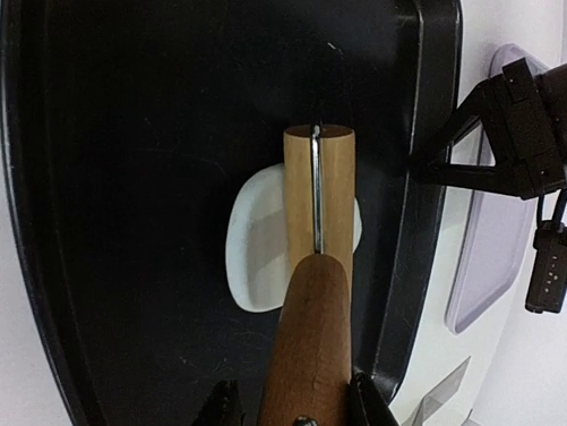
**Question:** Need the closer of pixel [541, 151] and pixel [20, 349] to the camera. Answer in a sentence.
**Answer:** Comparing pixel [541, 151] with pixel [20, 349], the nearer to the camera is pixel [20, 349].

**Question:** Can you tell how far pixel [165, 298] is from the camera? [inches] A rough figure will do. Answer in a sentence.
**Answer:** Along the camera's viewing axis, pixel [165, 298] is 6 inches out.

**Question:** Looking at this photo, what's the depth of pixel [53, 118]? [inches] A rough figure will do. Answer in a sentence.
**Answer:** From where the picture was taken, pixel [53, 118] is about 5 inches away.

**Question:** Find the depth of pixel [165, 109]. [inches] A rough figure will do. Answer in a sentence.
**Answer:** Along the camera's viewing axis, pixel [165, 109] is 6 inches out.

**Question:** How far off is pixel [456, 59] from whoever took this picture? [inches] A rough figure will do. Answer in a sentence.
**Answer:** Relative to the camera, pixel [456, 59] sits at a depth of 9 inches.

